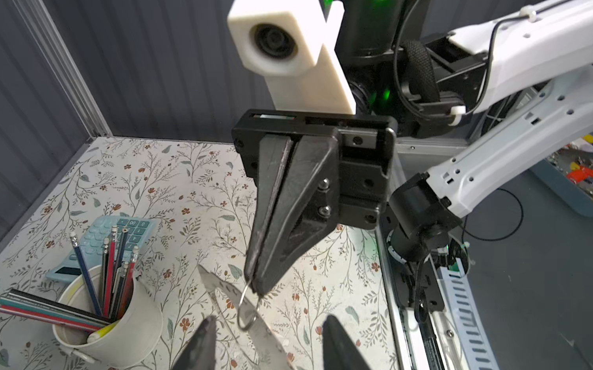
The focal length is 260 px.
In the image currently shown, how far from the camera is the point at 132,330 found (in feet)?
1.025

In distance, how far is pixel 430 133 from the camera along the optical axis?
241 mm

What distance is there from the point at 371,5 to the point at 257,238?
15.6 centimetres

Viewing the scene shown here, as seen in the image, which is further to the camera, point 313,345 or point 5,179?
point 5,179

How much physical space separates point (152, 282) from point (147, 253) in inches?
2.27

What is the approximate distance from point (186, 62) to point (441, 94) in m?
0.545

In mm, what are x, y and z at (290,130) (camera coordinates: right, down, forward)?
(-5, -31, 163)

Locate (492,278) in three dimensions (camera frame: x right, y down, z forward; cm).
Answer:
(32.3, 14.6, 48.9)

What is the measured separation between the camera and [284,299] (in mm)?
436

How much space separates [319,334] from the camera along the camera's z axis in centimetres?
40.8

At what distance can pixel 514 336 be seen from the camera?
431 millimetres

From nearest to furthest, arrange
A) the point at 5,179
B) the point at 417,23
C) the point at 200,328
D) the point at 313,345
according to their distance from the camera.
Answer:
the point at 200,328, the point at 417,23, the point at 313,345, the point at 5,179

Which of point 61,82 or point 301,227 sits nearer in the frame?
point 301,227

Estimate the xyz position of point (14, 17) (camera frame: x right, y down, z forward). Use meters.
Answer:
(-0.572, -0.317, 0.470)

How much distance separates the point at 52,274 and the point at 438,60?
0.586 m

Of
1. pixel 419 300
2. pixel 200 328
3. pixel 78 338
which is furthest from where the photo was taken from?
pixel 419 300

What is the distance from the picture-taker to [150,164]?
610 millimetres

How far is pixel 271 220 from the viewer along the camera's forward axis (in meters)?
0.136

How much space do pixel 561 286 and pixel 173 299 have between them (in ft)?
2.094

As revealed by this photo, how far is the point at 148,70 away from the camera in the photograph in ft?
1.947

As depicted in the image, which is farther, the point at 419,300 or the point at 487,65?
the point at 419,300

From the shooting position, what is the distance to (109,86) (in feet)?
2.050

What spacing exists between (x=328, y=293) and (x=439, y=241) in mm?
182
